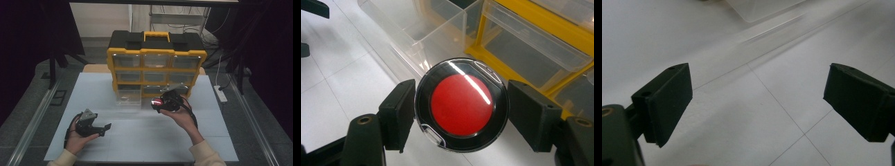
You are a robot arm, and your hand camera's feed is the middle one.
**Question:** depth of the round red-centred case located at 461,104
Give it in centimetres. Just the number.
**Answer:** 8.2

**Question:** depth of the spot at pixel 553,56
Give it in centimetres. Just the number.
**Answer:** 14.4

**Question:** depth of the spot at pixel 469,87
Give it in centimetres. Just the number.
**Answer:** 8.4

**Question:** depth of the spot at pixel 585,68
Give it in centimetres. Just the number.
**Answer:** 13.6

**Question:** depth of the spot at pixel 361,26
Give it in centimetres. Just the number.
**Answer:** 30.6

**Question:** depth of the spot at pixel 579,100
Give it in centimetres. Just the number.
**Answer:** 17.0

